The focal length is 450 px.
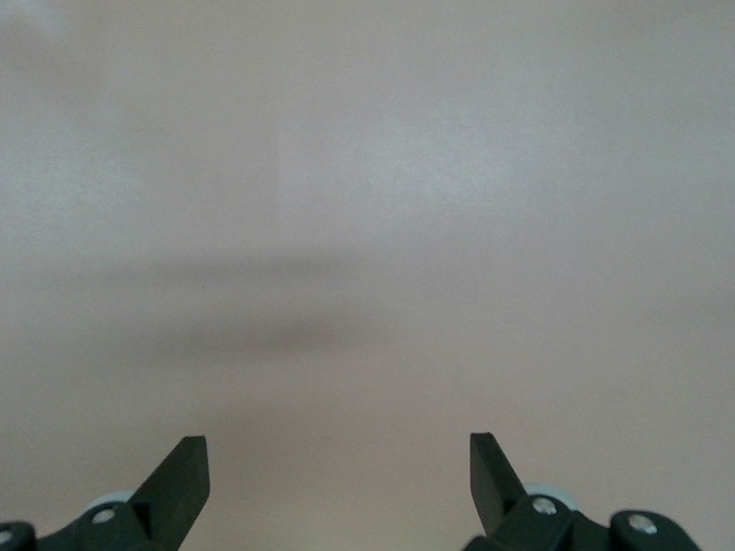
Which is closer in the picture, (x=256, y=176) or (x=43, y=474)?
(x=256, y=176)

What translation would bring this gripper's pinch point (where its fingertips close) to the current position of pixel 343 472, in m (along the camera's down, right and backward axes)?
(0.230, -0.028, -0.492)

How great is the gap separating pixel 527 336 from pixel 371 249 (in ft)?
0.833

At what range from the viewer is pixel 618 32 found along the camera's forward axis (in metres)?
0.560

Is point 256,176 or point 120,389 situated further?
point 120,389

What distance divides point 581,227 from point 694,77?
0.770 feet

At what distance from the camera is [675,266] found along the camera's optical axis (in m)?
0.616

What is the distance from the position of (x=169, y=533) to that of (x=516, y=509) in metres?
0.094

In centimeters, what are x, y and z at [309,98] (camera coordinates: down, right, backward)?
(-23.0, -7.8, -56.9)

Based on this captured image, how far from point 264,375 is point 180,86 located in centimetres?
40.0

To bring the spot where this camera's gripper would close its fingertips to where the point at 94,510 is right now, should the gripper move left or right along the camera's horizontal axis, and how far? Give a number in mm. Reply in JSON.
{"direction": "left", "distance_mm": 59}

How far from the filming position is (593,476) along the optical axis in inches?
26.24

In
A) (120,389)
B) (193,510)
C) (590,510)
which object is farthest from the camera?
(590,510)

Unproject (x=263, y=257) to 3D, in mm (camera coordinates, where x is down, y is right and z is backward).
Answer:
(-27, -145, -603)

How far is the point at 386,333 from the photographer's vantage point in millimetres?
623

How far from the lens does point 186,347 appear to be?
2.039ft

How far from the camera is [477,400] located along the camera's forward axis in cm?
64.2

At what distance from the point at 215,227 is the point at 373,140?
0.241 meters

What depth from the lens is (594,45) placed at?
1.847 ft

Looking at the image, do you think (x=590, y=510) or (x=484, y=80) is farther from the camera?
(x=590, y=510)

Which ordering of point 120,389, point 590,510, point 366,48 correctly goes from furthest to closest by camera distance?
1. point 590,510
2. point 120,389
3. point 366,48

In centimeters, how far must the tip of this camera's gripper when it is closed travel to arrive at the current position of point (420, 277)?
45.8

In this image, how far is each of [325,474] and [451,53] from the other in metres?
0.610

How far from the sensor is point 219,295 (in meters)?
0.610

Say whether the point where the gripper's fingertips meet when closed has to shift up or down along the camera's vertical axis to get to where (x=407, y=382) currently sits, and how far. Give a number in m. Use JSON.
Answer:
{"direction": "down", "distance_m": 0.091}

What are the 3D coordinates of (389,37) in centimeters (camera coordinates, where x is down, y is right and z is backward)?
(-30.4, 2.5, -55.8)

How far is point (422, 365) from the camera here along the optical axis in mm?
631
